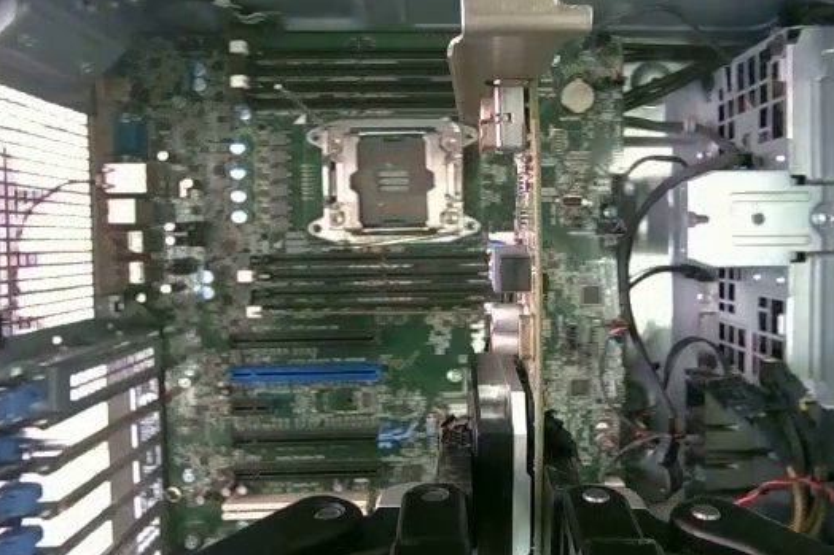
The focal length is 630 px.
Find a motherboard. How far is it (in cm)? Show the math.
Pixel: (323, 264)
Edges: (128, 293), (615, 288)
Size in the image = √((615 − 128)² + (293 − 288)²) = 487 px
Real size ≈ 29.3 cm
Distance = focal length × real size / size in the image = 630 × 29.3 / 487 = 37.9 cm
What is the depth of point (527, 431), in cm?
13.2
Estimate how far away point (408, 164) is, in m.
0.382
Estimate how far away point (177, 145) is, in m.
0.377
